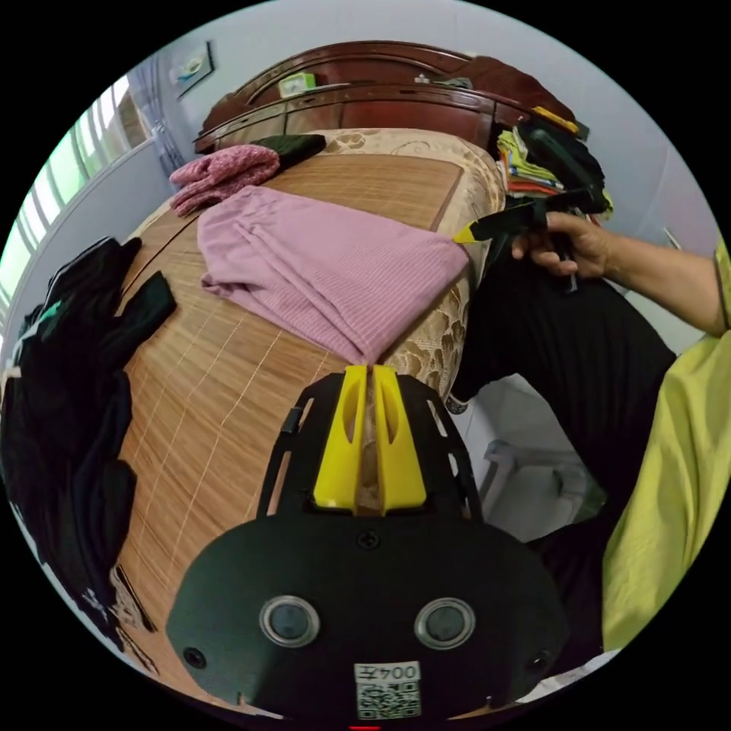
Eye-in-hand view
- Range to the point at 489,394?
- 103.6 centimetres
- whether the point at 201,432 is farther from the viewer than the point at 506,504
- nope
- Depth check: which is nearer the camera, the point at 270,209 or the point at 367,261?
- the point at 367,261
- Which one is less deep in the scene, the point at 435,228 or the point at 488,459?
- the point at 435,228
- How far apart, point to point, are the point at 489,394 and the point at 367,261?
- 101.0 centimetres
